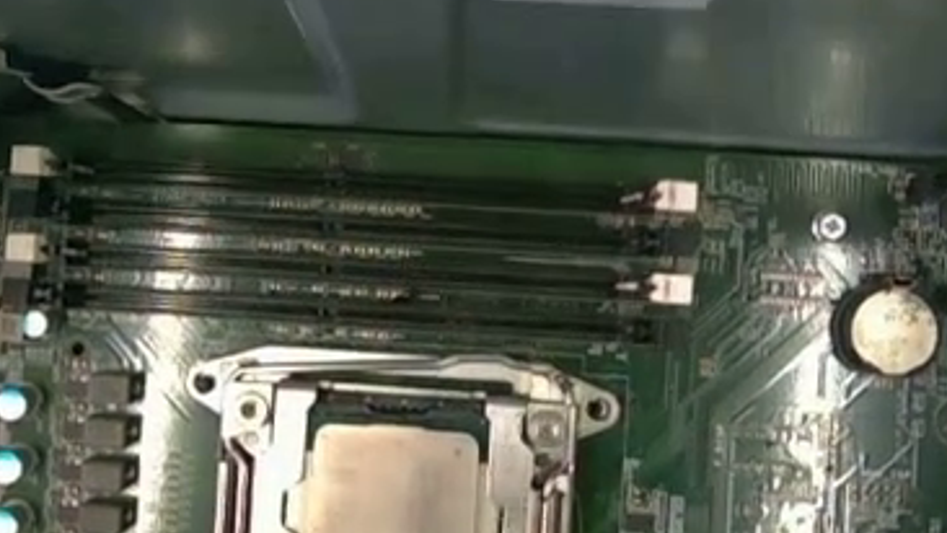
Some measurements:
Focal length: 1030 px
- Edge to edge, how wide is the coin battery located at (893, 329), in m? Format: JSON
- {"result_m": 0.024}
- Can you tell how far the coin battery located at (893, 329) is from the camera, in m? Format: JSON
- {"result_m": 0.235}
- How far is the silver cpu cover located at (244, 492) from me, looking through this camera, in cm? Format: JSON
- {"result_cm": 24.1}
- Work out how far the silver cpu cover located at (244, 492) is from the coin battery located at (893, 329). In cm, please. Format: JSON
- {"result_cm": 15.5}
